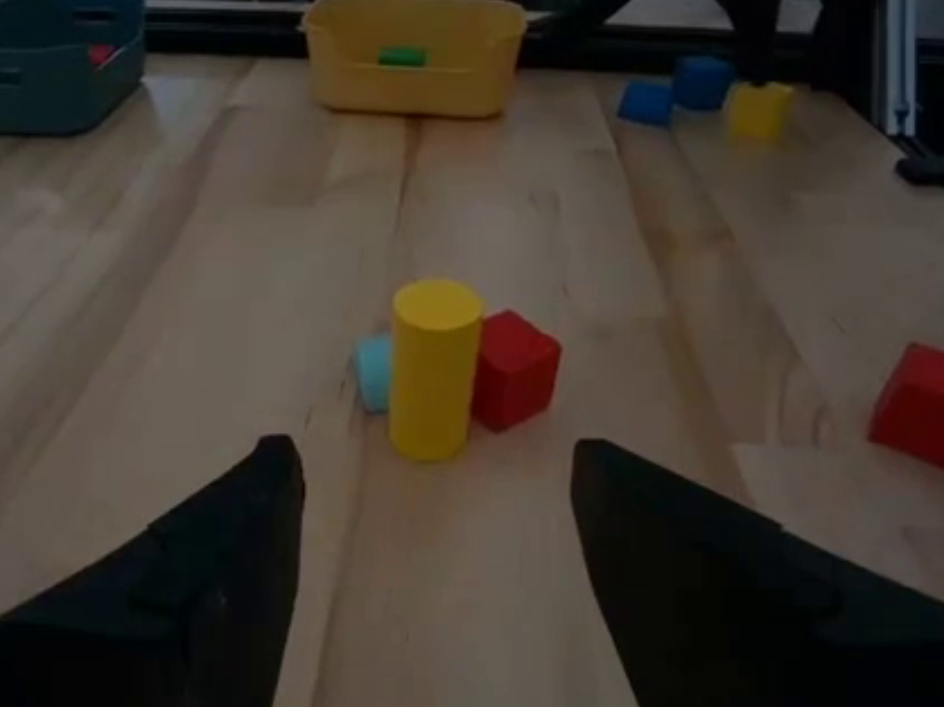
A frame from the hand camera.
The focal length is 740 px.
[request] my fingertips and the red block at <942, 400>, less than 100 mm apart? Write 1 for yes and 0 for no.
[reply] 0
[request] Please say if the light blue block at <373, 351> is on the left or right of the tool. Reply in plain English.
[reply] For the light blue block at <373, 351>, it's left.
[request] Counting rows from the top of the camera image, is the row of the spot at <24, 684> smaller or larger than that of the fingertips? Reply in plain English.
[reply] The row number is larger for the spot at <24, 684>.
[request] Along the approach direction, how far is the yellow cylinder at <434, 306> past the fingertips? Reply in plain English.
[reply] Close to 127 mm.
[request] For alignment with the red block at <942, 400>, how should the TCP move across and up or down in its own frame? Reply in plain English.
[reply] It's 183 mm right and 46 mm down.
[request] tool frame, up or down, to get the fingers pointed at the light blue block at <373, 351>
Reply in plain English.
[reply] Move down.
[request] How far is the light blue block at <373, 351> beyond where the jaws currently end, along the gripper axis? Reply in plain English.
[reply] About 168 mm along the axis.
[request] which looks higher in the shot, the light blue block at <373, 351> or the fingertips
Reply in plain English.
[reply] In the shot, the light blue block at <373, 351> appears higher than the fingertips.
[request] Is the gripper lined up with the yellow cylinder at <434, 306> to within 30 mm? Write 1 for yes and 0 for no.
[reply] 1
